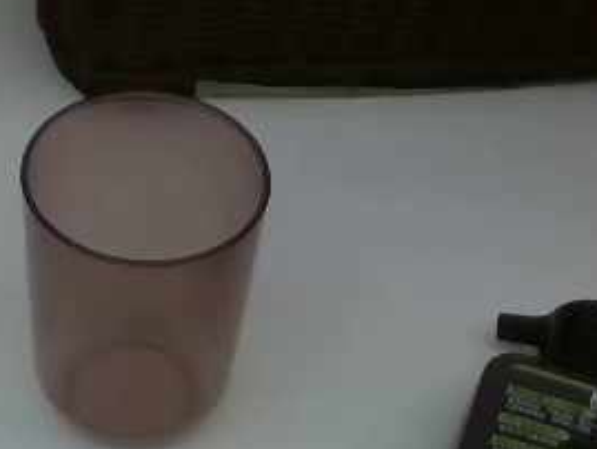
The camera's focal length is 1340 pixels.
How wide must the gripper open to fit around the cup located at (145, 187)? Tell me briefly.
=> The real width of the cup located at (145, 187) is roughly 2.5 in.
Figure out the length of the cup located at (145, 187). Tell me briefly.
=> Measured end to end, the cup located at (145, 187) is approximately 4.2 in.
